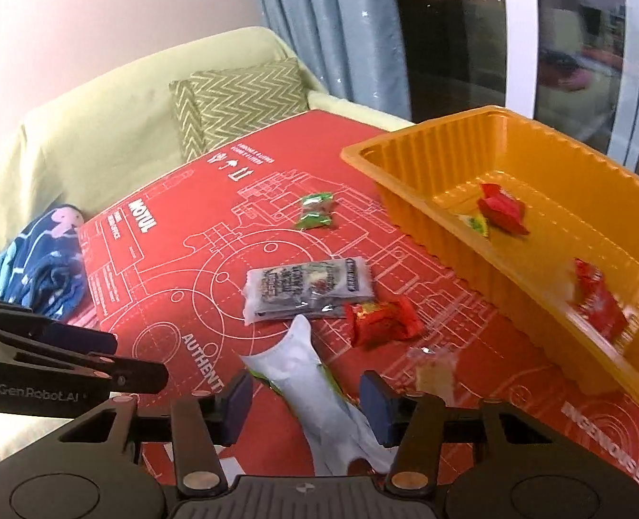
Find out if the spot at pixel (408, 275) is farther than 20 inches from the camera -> Nope
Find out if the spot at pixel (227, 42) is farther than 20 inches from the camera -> Yep
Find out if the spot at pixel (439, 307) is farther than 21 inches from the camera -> Nope
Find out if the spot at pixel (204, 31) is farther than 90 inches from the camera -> Nope
